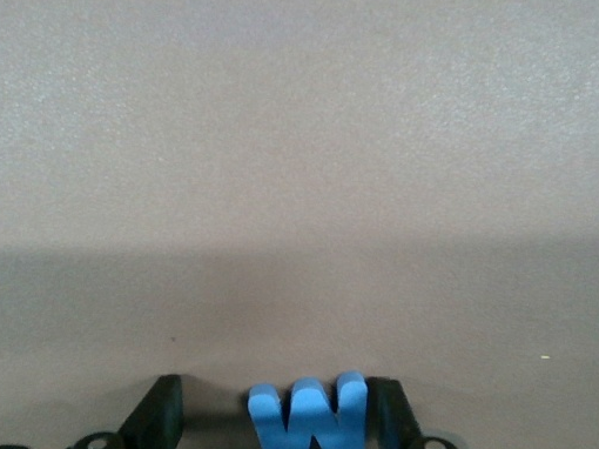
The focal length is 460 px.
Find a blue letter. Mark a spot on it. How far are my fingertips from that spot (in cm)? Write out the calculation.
Where the fingertips would meet: pixel (279, 411), depth ≈ 16.4 cm
Blue letter: pixel (340, 433), depth ≈ 14.5 cm
Ahead = object depth − fingertip depth = 14.5 − 16.4 = -1.9 cm
Right of the fingertips ≈ 2.1 cm
Down from the fingertips ≈ 0.0 cm
Straight-line distance = √(ahead² + right² + down²) = √((-1.9)² + 2.1² + 0.0²) = 2.8 cm
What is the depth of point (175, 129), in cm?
14.0
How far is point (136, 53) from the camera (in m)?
0.137
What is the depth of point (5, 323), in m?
0.146
